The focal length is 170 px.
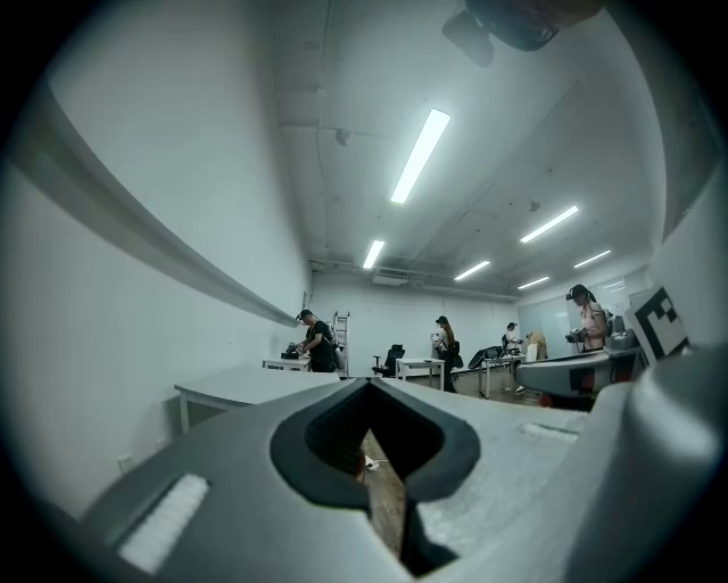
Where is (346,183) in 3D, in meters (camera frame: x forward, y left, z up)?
(2.307, 0.287, 1.618)

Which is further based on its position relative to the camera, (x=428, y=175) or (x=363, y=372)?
(x=363, y=372)

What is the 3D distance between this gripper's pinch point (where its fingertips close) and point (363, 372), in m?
4.668

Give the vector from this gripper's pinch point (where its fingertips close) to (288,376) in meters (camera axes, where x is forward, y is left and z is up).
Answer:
(1.216, 0.676, -0.676)

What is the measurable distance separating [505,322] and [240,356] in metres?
8.098

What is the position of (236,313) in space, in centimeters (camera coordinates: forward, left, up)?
(134.7, 118.4, -19.7)

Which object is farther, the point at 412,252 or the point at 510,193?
the point at 412,252

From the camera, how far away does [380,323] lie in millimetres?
4793

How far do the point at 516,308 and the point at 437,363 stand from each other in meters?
5.515

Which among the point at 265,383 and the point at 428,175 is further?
the point at 428,175

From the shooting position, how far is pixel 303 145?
1.616m

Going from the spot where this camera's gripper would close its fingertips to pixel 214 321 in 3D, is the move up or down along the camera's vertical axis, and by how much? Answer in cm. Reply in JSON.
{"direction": "down", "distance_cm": 16.8}

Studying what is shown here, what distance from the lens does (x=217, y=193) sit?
78.2cm

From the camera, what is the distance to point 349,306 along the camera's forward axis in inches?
187.64

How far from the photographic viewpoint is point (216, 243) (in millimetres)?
870

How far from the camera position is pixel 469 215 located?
2.890 meters

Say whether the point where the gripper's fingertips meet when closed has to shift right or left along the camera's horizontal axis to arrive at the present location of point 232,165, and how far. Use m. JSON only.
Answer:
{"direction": "left", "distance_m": 0.926}

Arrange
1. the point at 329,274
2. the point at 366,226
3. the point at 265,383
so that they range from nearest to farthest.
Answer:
the point at 265,383
the point at 366,226
the point at 329,274

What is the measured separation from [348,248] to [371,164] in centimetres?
224.9

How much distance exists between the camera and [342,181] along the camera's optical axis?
7.411ft

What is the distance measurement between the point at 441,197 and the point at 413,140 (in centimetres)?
113.1

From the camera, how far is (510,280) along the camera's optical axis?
5.580 metres

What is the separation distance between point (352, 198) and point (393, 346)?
3.551 meters

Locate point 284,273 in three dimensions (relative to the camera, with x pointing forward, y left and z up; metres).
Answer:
(2.369, 1.181, 0.268)

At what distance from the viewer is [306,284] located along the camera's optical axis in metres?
4.091

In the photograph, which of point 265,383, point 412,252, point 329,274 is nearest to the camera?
point 265,383

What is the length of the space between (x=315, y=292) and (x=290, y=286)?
1.977 meters
